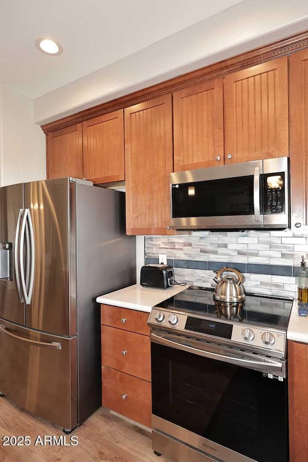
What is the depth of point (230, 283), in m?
1.85
